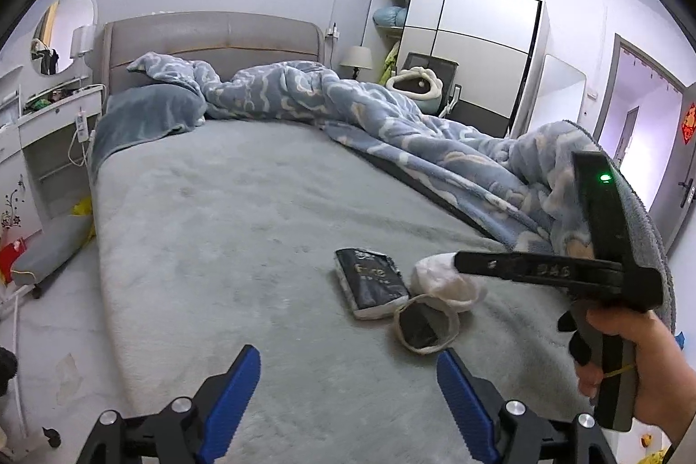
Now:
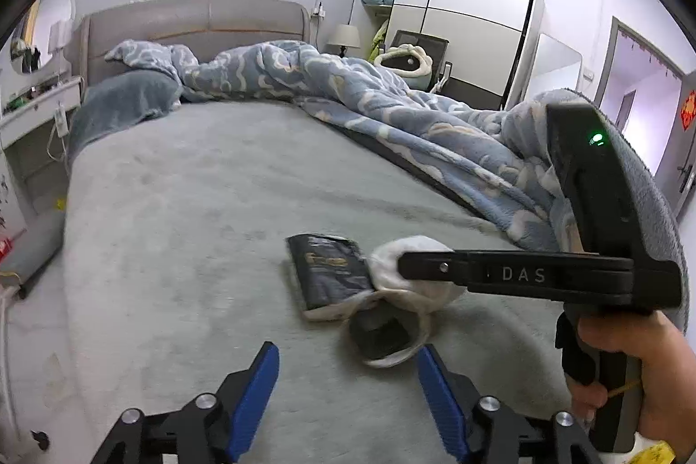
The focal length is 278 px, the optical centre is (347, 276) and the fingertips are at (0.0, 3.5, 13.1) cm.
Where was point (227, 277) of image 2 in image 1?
[282, 282]
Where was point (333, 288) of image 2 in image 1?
[378, 292]
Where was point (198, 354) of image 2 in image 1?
[264, 345]
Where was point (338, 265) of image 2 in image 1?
[379, 275]
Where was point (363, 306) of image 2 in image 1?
[406, 307]
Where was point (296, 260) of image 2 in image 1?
[345, 270]
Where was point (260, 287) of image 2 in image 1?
[313, 291]
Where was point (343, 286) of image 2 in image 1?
[386, 292]
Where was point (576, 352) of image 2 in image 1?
[579, 342]
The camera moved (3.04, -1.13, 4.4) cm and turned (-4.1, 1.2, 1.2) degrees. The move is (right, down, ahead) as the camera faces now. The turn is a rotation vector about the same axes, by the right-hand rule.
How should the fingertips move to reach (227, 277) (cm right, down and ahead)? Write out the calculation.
Same point in image 1: (282, 282)
Lens distortion: too large to triangulate
Depth ≈ 20.3 cm
Right of the camera ≈ -9.3 cm
Down from the camera ≈ 0.0 cm
Offset = (right, down, depth) - fingertips = (-9.3, 0.0, 20.3) - (0.0, 3.5, 13.1) = (-9.3, -3.5, 7.2) cm
Between the fingers? no
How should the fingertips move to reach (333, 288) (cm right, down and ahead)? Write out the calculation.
Same point in image 1: (378, 292)
Lens distortion: small
Without the rotation = (378, 292) rotated by (4.1, -1.2, -1.2) degrees = (372, 271)
Disparity in x = 372 - 333 = 39 px
Pixels from centre = 372 - 347 = 25 px
Depth = (focal length × move right - pixels from centre × move ahead) / disparity = (278 × 3.04 - 25 × 4.4) / 39 = (845.12 - 110) / 39 = 735.12 / 39 = 18.8 cm
Right of the camera = (x - centre x) × depth / focal length = (333 - 347) × 18.8 / 278 = -0.9 cm
Down from the camera = (y - centre y) × depth / focal length = (288 - 276) × 18.8 / 278 = 0.8 cm
Offset = (right, down, depth) - fingertips = (-0.9, 0.8, 18.8) - (0.0, 3.5, 13.1) = (-0.9, -2.7, 5.7) cm
Between the fingers? no
